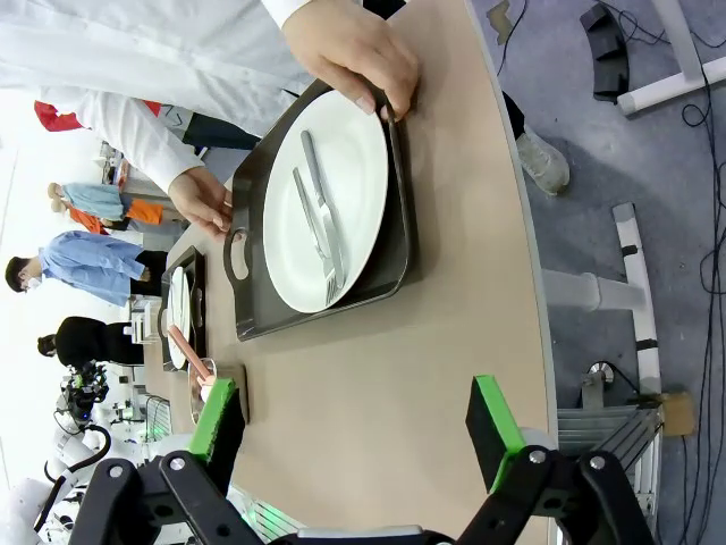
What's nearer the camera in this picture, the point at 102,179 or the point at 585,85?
the point at 585,85
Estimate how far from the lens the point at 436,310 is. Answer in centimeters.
approximately 34.2 centimetres
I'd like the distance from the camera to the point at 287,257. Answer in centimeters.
approximately 53.2 centimetres
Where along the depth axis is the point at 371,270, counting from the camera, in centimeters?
approximately 40.4 centimetres
